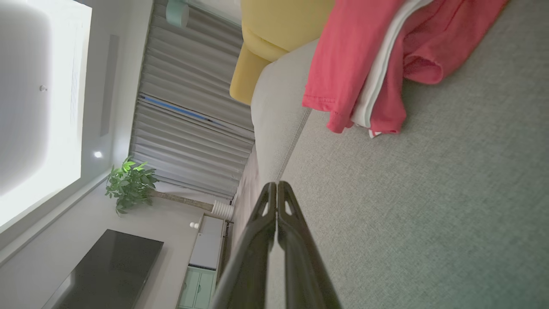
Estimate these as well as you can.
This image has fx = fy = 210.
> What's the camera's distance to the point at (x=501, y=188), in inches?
4.0 inches
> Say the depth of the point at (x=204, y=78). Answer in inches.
130.9 inches
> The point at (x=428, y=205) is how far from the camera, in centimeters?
13.4 centimeters
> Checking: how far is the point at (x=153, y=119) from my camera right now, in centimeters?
351.1 centimeters
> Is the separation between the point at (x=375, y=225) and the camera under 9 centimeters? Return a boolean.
False
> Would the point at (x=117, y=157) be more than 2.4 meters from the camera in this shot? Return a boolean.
True
